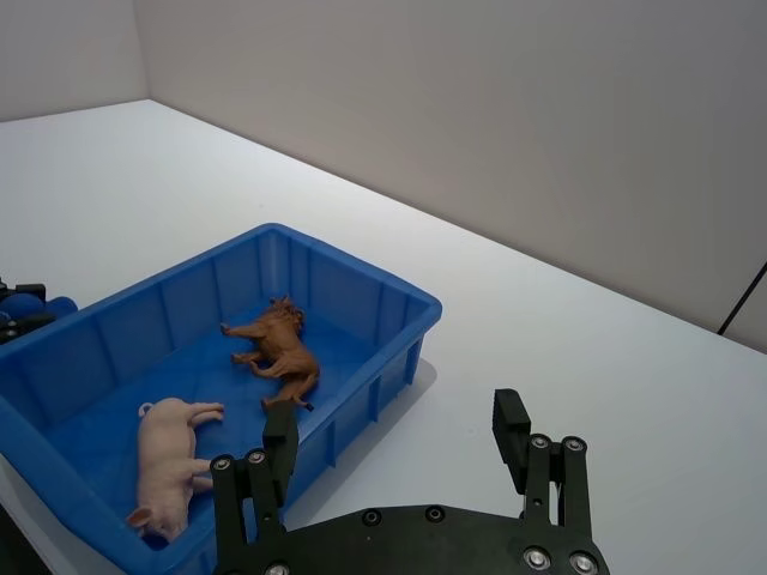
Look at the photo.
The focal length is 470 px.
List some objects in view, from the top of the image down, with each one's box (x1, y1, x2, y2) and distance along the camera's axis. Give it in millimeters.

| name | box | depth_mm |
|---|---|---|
| blue plastic bin | [0, 224, 441, 575] | 310 |
| brown toy lion | [221, 296, 320, 411] | 356 |
| pink toy pig | [127, 398, 224, 541] | 267 |

